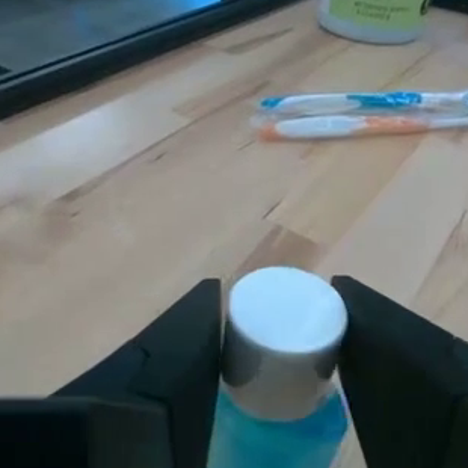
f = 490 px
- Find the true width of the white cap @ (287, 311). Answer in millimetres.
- 19 mm.
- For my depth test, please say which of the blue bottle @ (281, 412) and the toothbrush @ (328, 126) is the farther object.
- The toothbrush.
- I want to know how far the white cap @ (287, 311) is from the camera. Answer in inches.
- 3.5 in.
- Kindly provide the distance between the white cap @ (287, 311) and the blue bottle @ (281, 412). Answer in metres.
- 0.019 m.
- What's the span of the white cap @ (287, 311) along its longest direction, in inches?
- 1.1 in.
